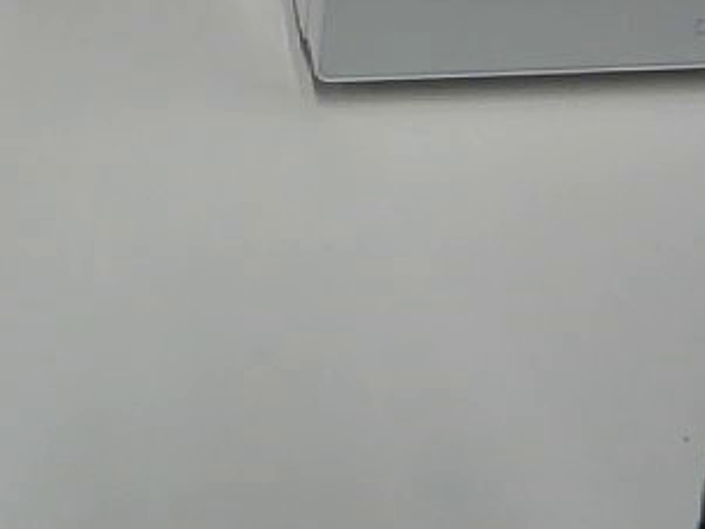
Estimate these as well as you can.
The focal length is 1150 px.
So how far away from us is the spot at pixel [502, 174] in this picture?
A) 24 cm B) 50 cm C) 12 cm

B) 50 cm

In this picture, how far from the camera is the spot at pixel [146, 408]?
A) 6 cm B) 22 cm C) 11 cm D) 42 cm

D) 42 cm

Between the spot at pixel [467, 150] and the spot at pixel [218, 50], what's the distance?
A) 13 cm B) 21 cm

A) 13 cm

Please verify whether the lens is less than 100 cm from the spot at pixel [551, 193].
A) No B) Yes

B) Yes

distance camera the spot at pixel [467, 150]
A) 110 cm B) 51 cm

B) 51 cm

